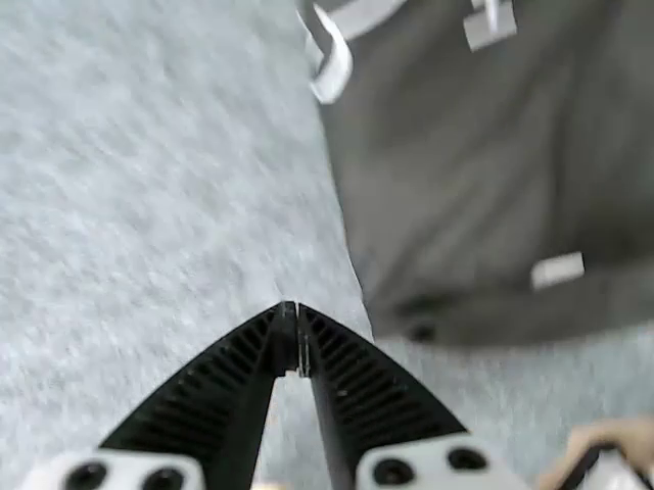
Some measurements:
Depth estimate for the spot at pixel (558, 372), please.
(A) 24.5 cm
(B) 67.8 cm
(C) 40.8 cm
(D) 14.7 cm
(A) 24.5 cm
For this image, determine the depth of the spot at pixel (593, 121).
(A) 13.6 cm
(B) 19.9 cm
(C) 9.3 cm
(B) 19.9 cm
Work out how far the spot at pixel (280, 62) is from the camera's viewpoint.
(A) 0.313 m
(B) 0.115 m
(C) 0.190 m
(C) 0.190 m
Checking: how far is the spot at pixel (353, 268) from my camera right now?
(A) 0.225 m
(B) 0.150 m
(A) 0.225 m
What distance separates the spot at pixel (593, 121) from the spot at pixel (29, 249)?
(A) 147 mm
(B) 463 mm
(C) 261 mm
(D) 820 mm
(C) 261 mm
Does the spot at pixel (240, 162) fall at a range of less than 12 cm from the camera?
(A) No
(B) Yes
(A) No
